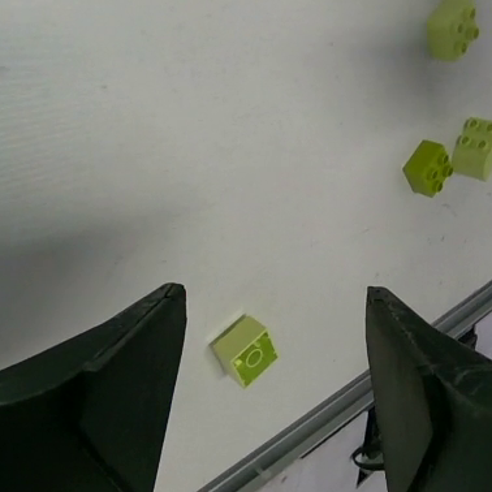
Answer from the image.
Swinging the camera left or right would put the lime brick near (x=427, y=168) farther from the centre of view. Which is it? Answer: left
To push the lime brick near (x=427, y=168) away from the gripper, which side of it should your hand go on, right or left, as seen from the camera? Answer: left
